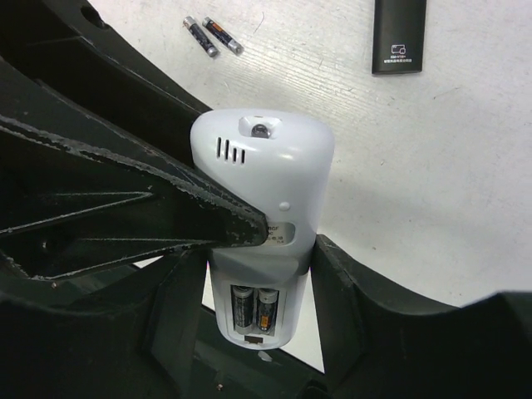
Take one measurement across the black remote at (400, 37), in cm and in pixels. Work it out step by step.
True size ≈ 3.9 cm
Endpoints: (373, 36), (423, 38)
Size in the image = sqrt((423 - 373)^2 + (38 - 36)^2) = 50 px
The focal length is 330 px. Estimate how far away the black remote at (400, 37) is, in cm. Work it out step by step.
Depth = focal length * true size / size in the image = 330 * 3.9 / 50 = 25.7 cm
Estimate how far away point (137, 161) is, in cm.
8.4
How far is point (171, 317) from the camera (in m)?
0.085
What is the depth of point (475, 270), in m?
0.291
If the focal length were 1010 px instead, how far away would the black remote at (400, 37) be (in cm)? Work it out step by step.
Depth = focal length * true size / size in the image = 1010 * 3.9 / 50 = 78.8 cm
